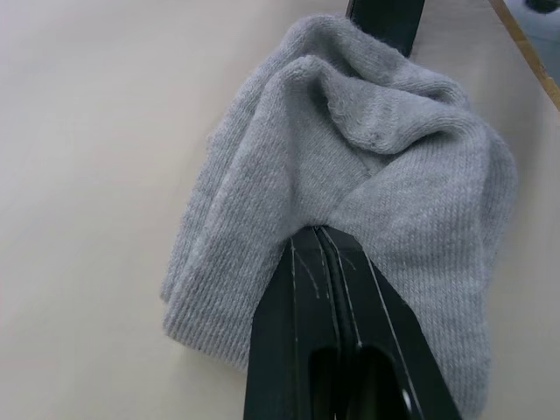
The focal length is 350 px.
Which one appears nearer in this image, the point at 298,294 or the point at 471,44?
the point at 298,294

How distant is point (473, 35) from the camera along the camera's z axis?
13.8cm

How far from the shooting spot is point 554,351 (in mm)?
78

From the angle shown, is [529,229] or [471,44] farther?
[471,44]

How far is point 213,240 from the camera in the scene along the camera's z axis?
0.077 m

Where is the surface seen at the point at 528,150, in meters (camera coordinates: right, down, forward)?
(0.080, -0.019, 0.109)

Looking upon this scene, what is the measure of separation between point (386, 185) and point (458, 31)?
9.3 cm

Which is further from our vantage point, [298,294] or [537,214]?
[537,214]

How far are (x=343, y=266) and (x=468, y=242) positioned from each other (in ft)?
0.107

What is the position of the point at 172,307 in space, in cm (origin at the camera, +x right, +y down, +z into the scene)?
(-2.4, 2.2, 7.7)

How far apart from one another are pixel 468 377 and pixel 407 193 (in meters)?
0.043

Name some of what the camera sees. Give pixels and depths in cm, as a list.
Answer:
- socks [351,165]: 10.1 cm

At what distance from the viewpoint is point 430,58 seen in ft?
0.432

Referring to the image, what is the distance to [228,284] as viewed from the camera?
0.076 metres

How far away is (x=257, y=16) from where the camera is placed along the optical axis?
146 millimetres

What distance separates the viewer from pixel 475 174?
8.3cm

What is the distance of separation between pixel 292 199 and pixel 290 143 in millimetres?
15

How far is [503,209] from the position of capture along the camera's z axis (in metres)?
0.089
